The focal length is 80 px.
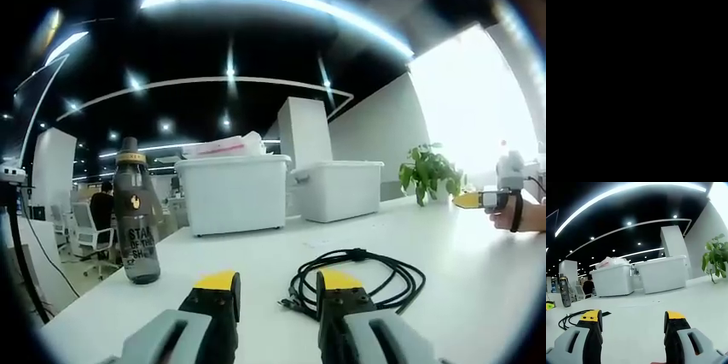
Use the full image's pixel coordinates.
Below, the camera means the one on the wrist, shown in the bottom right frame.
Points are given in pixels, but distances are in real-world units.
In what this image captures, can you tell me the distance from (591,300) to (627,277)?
0.380 meters

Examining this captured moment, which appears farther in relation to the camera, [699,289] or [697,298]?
[699,289]

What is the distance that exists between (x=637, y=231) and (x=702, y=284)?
3.401 metres

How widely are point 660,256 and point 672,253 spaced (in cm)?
263.1

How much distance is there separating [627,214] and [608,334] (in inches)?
112.46

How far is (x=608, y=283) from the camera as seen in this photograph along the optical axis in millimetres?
679

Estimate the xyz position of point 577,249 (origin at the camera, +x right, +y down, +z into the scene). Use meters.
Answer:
(-2.992, -1.208, 3.104)

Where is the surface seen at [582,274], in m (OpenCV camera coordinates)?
(-3.972, 0.123, 4.883)

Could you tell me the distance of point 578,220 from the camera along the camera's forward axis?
65.35 inches

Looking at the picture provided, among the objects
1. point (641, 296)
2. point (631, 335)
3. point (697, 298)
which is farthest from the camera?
point (641, 296)

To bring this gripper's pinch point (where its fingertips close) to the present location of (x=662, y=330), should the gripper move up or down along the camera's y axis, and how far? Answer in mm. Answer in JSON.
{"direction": "down", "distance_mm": 79}

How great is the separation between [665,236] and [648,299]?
2676mm

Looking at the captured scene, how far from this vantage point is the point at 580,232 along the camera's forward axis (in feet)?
7.349

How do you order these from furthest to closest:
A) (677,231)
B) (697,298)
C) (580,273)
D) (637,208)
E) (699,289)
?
(580,273), (677,231), (637,208), (699,289), (697,298)

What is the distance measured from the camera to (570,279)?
340.5 cm

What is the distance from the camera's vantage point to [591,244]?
3.322 meters

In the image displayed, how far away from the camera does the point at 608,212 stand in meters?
1.847

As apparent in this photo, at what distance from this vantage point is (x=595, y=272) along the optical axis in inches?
27.26

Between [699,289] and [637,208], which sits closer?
[699,289]

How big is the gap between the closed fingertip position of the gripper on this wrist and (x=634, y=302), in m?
0.313

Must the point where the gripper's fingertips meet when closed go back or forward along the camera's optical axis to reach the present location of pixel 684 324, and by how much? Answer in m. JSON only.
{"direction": "back", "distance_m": 0.066}

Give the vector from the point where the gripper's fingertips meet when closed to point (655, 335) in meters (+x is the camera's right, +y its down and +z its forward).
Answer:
(0.032, 0.081, 0.005)

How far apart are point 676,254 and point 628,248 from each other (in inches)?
117.16

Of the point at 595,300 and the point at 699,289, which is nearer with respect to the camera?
the point at 699,289

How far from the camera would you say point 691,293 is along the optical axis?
0.358 meters

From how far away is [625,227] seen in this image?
2481 millimetres

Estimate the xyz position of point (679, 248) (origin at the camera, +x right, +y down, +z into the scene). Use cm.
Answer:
(144.3, -84.4, 236.5)
